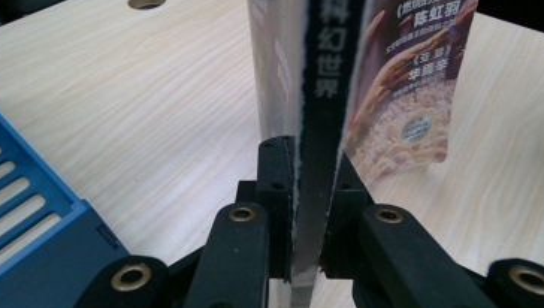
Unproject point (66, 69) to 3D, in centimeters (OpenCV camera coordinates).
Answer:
(-21.4, -8.8, 33.4)

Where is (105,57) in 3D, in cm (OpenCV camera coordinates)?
(-18.0, -10.4, 34.7)

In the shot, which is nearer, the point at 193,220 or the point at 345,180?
the point at 345,180

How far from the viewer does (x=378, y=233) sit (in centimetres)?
6.8

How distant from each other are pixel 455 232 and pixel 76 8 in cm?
48.9

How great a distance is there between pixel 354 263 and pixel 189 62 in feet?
1.019

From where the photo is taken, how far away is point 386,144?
206mm

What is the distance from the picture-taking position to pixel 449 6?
0.155 meters

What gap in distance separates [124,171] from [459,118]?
295mm

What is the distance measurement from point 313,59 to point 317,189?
0.085 feet

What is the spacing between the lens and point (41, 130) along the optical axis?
0.279 metres

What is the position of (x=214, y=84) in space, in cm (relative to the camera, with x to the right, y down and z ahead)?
(-5.7, -6.9, 32.3)

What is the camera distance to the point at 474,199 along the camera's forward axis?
0.243 metres

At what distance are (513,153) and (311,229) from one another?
0.931ft

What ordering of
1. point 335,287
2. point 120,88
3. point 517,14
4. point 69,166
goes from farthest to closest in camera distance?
point 517,14, point 120,88, point 69,166, point 335,287

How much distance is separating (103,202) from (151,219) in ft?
0.132

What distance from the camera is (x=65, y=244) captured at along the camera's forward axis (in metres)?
0.130

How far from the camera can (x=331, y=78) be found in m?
0.042

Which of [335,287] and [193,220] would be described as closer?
[335,287]

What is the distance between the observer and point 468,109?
1.000ft

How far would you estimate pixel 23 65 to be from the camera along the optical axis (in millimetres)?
337

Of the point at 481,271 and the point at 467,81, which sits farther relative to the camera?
the point at 467,81

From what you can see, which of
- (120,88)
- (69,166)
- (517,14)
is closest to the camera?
(69,166)
